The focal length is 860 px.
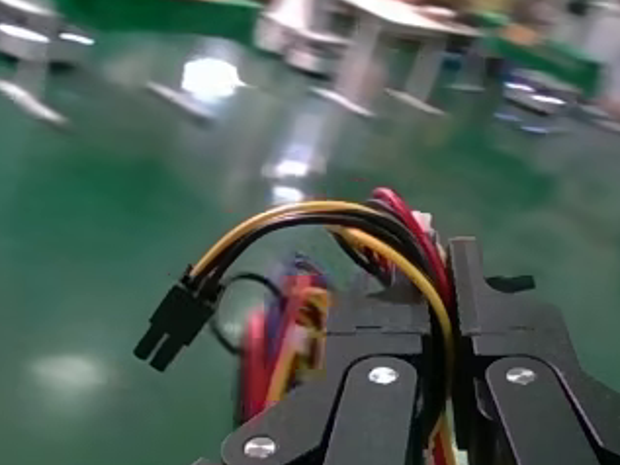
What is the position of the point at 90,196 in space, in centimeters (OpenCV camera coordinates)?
(-84.0, -13.8, 339.6)

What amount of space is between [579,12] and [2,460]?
20.388 ft

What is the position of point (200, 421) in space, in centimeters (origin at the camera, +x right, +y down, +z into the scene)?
(-29.2, 51.5, 234.3)

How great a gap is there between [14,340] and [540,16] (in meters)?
5.815

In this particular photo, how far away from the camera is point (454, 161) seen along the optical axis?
5368 mm

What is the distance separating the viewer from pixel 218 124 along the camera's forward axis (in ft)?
15.293

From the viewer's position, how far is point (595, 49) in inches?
273.22

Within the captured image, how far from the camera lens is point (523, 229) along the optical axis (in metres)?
4.629

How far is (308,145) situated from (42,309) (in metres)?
2.455

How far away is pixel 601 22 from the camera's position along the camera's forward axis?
687.1 centimetres

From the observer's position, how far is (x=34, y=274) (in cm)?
276.6

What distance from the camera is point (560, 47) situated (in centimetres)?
698.9

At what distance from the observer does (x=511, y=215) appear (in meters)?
4.752

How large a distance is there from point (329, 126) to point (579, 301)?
1999 millimetres

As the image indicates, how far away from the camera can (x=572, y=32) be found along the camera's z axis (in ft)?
22.979

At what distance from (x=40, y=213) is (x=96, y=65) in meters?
1.981

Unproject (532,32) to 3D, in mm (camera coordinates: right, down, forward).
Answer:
(1886, -1685, 7088)
